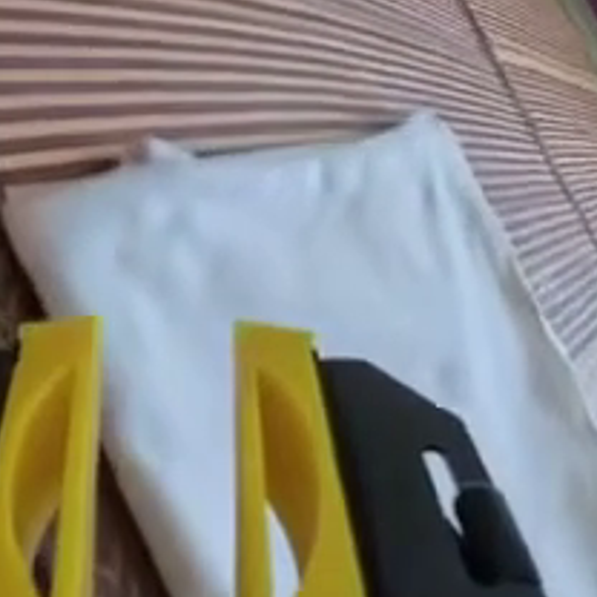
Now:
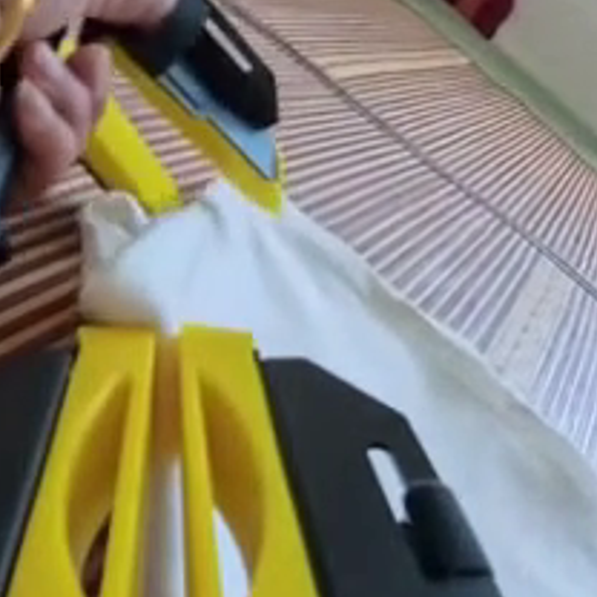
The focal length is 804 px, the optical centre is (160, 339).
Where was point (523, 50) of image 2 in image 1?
out of view
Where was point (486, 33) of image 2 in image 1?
out of view
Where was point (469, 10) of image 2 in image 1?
out of view
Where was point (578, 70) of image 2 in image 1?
out of view
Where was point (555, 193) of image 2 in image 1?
out of view
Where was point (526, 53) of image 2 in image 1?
out of view
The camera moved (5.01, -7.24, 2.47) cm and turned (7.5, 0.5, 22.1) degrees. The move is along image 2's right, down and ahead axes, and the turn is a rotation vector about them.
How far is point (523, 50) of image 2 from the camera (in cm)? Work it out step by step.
Match in image 1: out of view, so can't triangulate
Depth ≈ 237.4 cm
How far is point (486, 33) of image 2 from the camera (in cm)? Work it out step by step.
Match in image 1: out of view, so can't triangulate
Depth ≈ 240.1 cm
